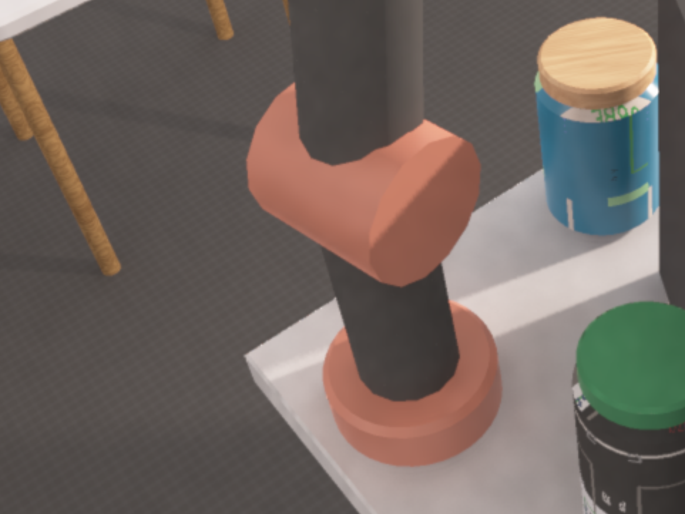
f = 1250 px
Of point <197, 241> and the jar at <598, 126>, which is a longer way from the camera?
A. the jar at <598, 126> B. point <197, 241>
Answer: B
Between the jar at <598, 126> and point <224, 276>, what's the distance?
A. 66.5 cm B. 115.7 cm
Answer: B
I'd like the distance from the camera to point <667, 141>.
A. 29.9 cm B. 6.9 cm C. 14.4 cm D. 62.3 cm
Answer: D
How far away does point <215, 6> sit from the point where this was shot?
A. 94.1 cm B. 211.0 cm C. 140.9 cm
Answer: B
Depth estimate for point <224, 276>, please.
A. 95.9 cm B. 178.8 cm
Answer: B
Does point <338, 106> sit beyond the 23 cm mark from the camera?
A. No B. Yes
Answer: B
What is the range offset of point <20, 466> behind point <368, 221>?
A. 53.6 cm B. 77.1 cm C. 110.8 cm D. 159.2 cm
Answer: C
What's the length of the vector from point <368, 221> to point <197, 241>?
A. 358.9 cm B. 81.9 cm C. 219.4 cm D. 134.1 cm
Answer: D
